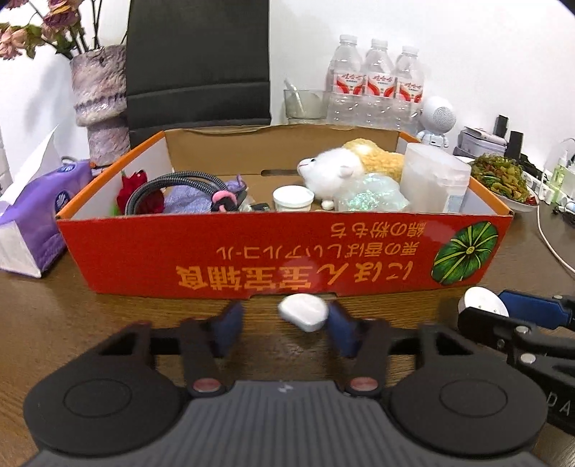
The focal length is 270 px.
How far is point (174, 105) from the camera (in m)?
0.378
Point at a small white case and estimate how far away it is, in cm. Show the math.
Position in the image: (304, 311)
Opposite edges: (294, 325), (312, 294)
Apparent size = √((312 − 294)² + (325 − 294)²) = 36 px
Real size ≈ 2.1 cm
Distance from the camera = focal length × real size / apparent size = 270 × 2.1 / 36 = 15.8 cm
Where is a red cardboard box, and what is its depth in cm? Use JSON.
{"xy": [251, 251], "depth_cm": 15.0}
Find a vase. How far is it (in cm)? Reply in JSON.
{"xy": [100, 96], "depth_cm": 34.7}
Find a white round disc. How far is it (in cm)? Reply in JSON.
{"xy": [480, 301], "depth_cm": 13.9}
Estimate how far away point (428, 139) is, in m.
0.480
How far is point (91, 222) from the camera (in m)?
0.132
